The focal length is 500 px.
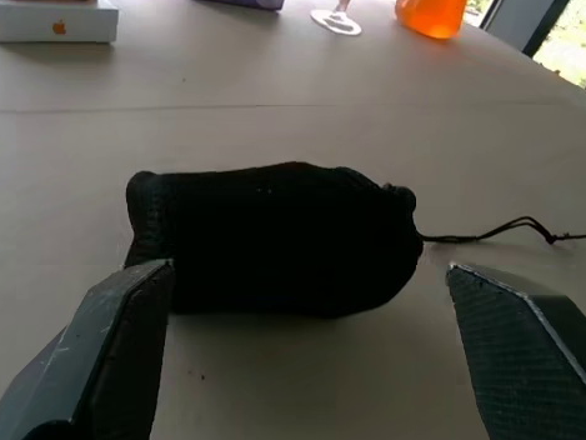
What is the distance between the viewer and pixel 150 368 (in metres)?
0.080

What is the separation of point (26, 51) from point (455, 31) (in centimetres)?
60.8

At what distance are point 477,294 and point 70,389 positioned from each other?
7.3 cm

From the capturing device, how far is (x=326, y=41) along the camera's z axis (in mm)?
594

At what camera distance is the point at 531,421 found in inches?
2.93

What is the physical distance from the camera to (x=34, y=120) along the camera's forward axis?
0.987 ft

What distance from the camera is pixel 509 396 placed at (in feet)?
0.266

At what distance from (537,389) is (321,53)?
0.529 meters

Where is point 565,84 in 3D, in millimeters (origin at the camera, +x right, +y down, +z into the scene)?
(415, -207, 790)

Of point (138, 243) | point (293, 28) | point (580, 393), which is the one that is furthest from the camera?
point (293, 28)

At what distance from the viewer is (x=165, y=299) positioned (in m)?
0.091

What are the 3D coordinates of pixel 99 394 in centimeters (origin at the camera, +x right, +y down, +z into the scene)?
(-2.5, 2.2, 6.0)

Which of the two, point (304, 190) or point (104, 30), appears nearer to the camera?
point (304, 190)

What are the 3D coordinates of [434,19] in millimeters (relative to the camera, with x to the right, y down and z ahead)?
(200, -286, 730)

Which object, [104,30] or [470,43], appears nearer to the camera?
[104,30]

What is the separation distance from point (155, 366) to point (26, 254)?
0.550 ft

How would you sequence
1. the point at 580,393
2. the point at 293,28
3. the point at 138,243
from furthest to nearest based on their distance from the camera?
the point at 293,28 → the point at 138,243 → the point at 580,393

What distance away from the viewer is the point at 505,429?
0.082 metres

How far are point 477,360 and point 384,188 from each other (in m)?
0.147

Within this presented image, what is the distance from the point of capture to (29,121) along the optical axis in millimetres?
298

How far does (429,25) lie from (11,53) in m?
0.576

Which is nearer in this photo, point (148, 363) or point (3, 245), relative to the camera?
point (148, 363)

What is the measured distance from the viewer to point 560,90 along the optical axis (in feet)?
2.458
